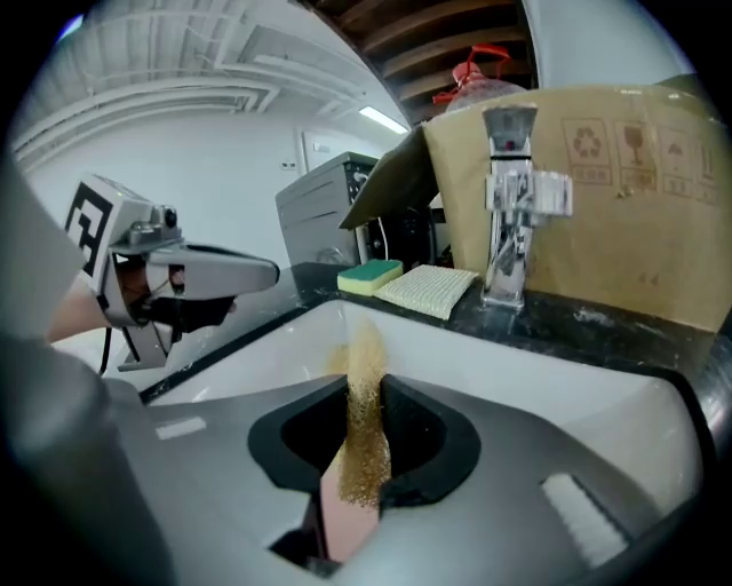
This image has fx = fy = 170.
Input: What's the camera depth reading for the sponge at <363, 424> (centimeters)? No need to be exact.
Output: 9 centimetres.
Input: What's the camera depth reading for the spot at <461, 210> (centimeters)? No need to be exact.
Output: 20 centimetres.
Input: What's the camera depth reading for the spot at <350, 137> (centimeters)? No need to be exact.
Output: 242 centimetres.
